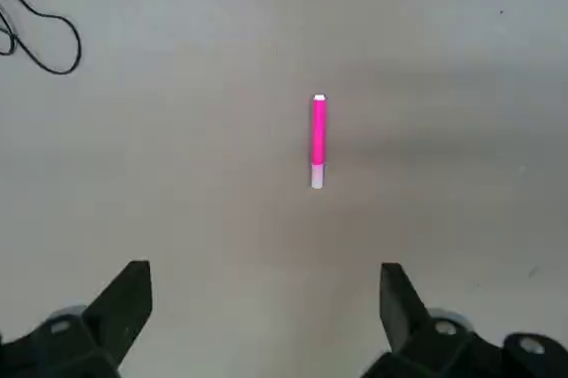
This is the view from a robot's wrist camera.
What is the forward (approach-axis) distance from the jaw tips to the pink marker at pixel (x=318, y=141)? (in mm) Digits only.

390

Hey, is the hand aimed at the pink marker at pixel (x=318, y=141) to within about 20 mm? Write 1 for yes and 0 for no.

0

